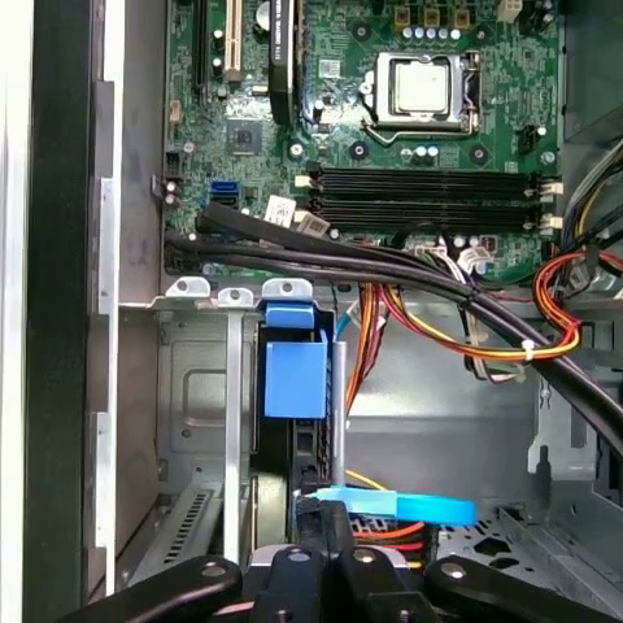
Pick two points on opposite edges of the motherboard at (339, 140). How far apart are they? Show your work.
Actual size ≈ 24.5 cm
Edge pixels: (168, 140), (558, 140)
Size in pixels = 558 - 168 = 390 px
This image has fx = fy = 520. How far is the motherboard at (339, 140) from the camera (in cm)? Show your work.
Distance = focal length · actual size / size in pixels = 520 · 24.5 / 390 = 32.7 cm
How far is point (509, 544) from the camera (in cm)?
29.1
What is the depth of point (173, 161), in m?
0.31
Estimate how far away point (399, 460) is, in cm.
33.5
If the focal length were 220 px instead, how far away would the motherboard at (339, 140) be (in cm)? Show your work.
Distance = focal length · actual size / size in pixels = 220 · 24.5 / 390 = 13.8 cm
